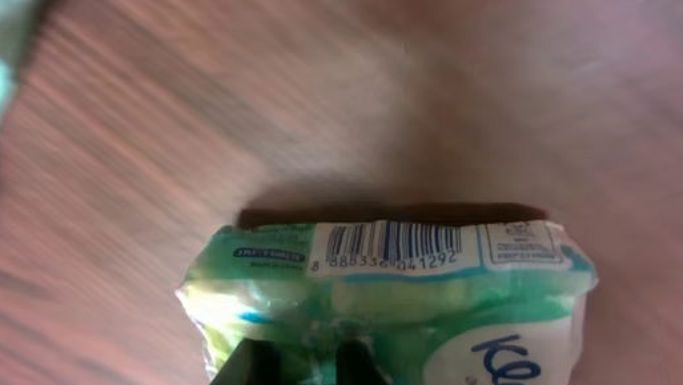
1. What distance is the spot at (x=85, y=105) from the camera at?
104 mm
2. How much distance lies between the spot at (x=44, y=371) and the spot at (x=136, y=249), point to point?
72 mm
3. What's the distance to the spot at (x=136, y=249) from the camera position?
116 mm
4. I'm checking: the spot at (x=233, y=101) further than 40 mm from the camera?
yes
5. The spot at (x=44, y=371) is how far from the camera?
143 mm
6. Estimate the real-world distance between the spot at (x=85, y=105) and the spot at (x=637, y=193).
124 mm
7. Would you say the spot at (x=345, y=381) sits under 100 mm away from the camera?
yes
